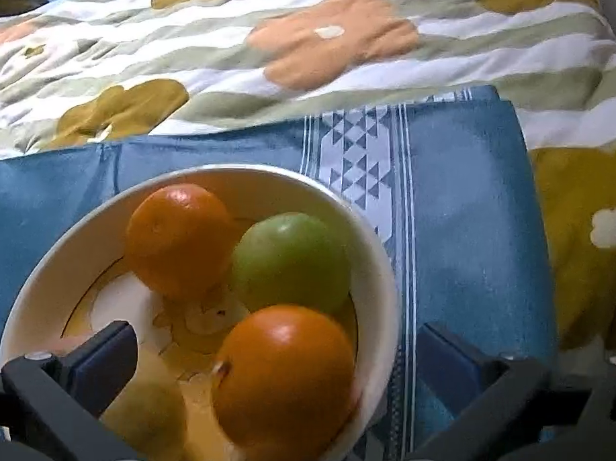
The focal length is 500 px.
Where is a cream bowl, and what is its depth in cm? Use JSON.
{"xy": [31, 308], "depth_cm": 25.3}
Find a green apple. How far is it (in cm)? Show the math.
Position in the image: (291, 262)
Endpoints: (232, 260), (351, 265)
Size in the image = √((351 − 232)² + (265 − 260)²) = 119 px
True size ≈ 5.4 cm
Distance = focal length × true size / size in the image = 500 × 5.4 / 119 = 22.7 cm
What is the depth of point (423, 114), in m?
0.319
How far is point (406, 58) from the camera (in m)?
0.713
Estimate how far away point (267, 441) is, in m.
0.164
